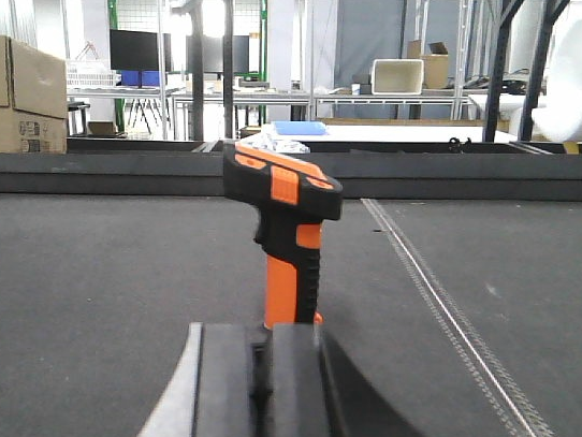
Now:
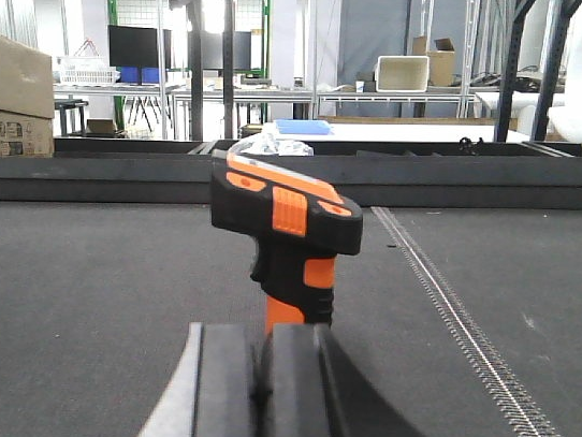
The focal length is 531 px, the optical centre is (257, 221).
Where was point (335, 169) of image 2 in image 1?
[327, 163]
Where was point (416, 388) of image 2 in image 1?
[390, 336]
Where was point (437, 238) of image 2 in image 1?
[419, 224]
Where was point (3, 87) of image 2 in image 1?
[23, 89]
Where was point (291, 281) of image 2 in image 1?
[286, 242]
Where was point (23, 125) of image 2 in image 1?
[40, 124]
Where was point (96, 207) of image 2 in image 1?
[110, 199]
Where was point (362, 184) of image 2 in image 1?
[353, 177]
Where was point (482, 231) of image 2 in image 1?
[460, 218]
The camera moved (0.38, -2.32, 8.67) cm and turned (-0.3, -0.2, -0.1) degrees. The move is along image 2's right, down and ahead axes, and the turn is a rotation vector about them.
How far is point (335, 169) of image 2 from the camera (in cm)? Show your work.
In image 1: (327, 163)
Lens distortion: small
With the camera's turn undone = (327, 163) rotated by (0.3, 0.2, 0.1) degrees = (329, 160)
Disparity in y = 160 - 169 = -9 px, too small to triangulate
Estimated depth ~ 91.6 cm
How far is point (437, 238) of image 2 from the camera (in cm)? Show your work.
In image 1: (419, 224)
Lens distortion: small
With the camera's turn undone = (419, 224) rotated by (0.3, 0.2, 0.1) degrees = (421, 222)
Disparity in x = 421 - 437 = -16 px
Pixels from centre = 421 - 257 = 164 px
Depth = (focal length * move right - pixels from centre * move ahead) / disparity = (531 * 0.38 - 164 * 8.67) / (-16) = (201.78 - 1421.88) / (-16) = -1220.1 / (-16) = 76.3 cm
